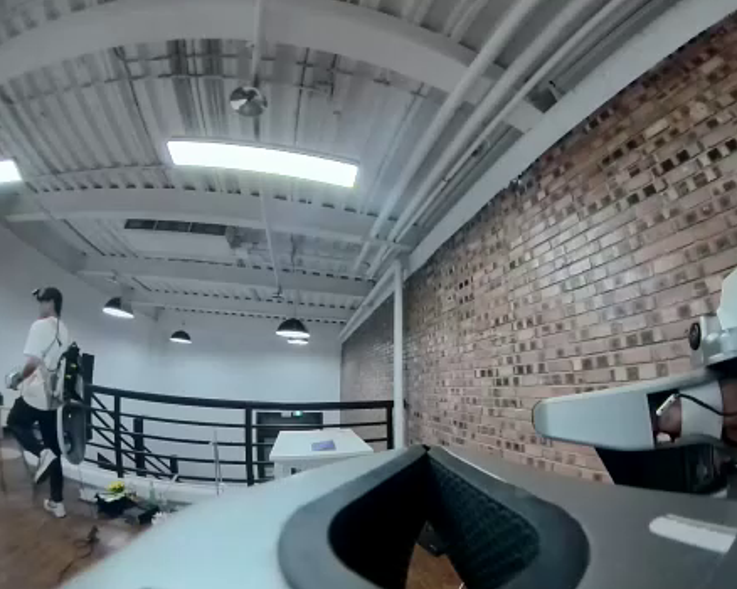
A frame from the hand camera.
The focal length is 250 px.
How far away from the viewer does pixel [308, 249] sit (metres)? Answer: 3.46
Can you see whether pixel [572, 125] or pixel [307, 194] is farther from the camera? Answer: pixel [307, 194]
What distance is pixel [379, 254] from the camera at (metres)? Answer: 2.95
